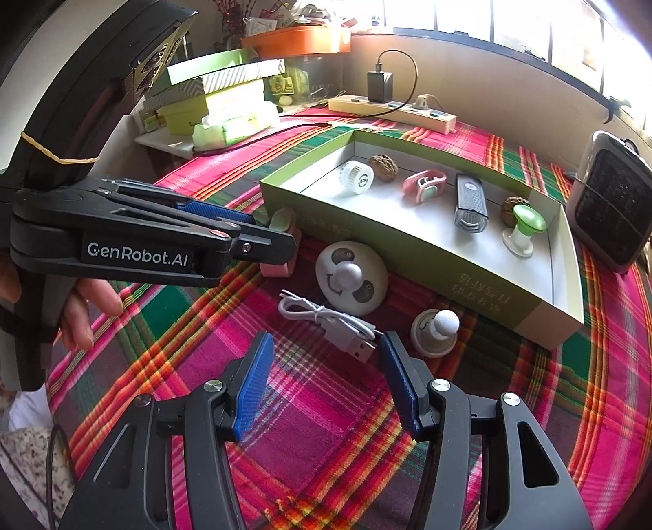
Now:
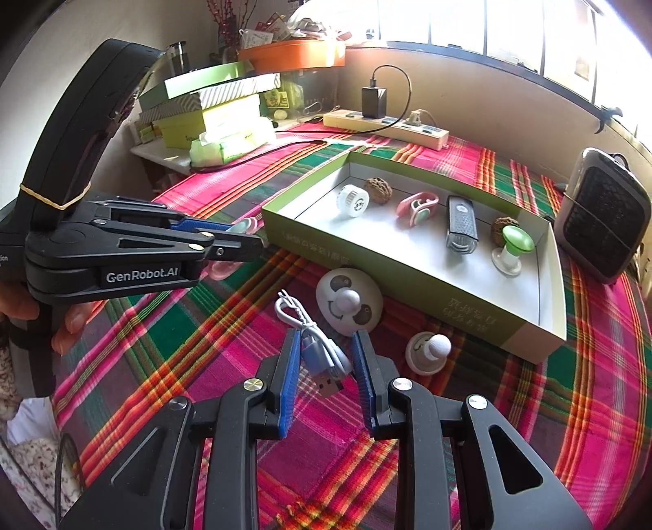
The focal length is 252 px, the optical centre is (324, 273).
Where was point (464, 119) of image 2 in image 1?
[471, 105]
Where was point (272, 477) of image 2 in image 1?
[261, 467]
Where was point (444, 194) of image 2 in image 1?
[452, 172]
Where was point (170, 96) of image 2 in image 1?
[173, 82]
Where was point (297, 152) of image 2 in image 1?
[301, 134]
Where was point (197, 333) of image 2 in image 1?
[190, 311]
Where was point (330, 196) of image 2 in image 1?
[333, 174]
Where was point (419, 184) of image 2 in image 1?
[426, 163]
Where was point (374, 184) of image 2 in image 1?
[379, 161]
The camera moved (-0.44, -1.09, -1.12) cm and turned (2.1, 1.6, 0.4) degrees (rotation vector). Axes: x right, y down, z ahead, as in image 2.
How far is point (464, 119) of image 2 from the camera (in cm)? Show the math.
Same point in image 1: (471, 105)
Lens distortion: too large to triangulate
Estimated depth ~ 43.7 cm
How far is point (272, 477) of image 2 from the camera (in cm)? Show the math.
Same point in image 1: (261, 467)
Lens distortion: too large to triangulate
Estimated depth ~ 9.7 cm
